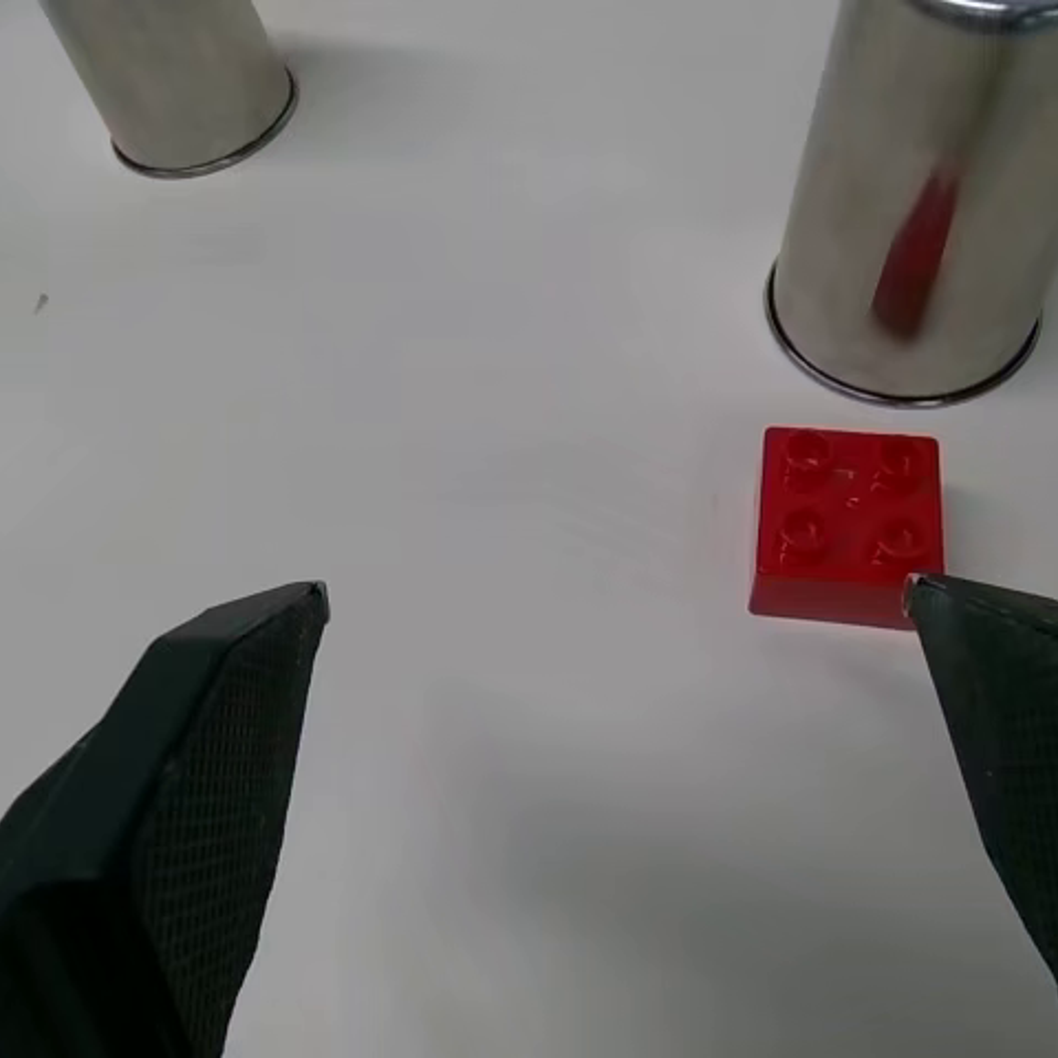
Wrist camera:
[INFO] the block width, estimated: 1.2 inches
